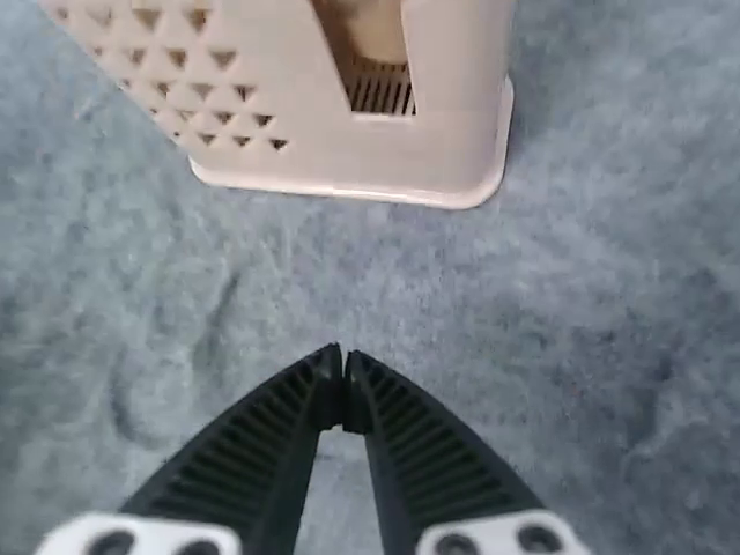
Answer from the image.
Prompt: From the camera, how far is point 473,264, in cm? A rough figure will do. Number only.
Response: 20

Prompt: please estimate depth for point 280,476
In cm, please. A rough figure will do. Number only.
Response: 9

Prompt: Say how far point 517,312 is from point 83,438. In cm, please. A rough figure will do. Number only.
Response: 18

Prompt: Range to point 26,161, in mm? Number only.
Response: 283

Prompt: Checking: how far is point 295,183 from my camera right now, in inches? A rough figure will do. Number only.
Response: 9

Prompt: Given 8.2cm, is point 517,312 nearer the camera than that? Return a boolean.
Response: false

